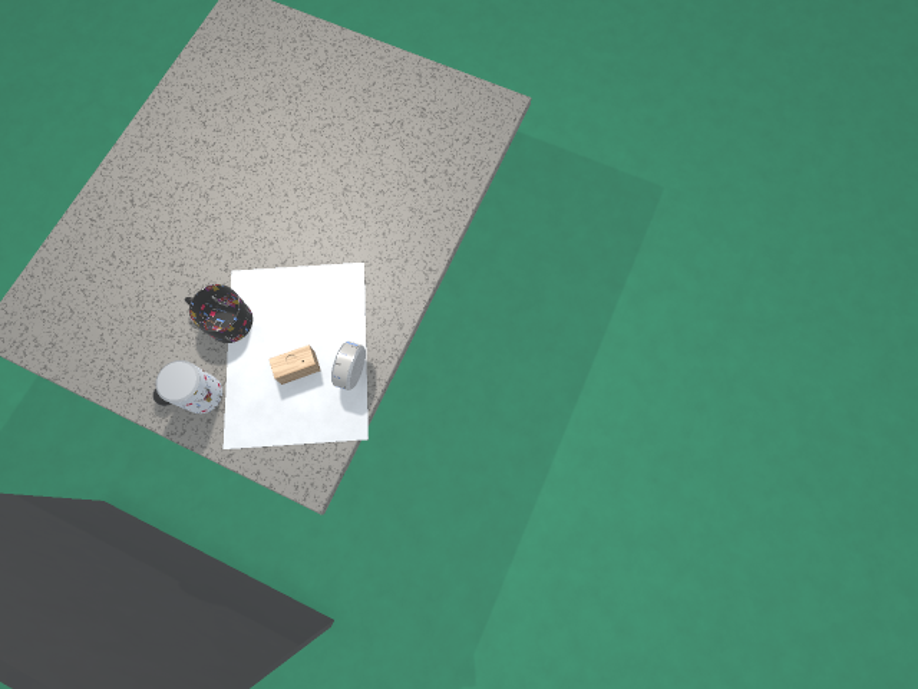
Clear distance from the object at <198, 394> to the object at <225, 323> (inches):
2.5
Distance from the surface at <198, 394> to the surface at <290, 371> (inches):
6.1
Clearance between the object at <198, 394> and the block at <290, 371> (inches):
4.1
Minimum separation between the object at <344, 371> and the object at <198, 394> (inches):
8.3
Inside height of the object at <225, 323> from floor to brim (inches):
2.7
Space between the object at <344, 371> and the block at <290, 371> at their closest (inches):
1.6
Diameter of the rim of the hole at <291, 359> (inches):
0.8
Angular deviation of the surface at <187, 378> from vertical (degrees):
90
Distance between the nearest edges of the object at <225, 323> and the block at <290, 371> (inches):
3.4
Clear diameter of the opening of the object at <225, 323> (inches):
3.4
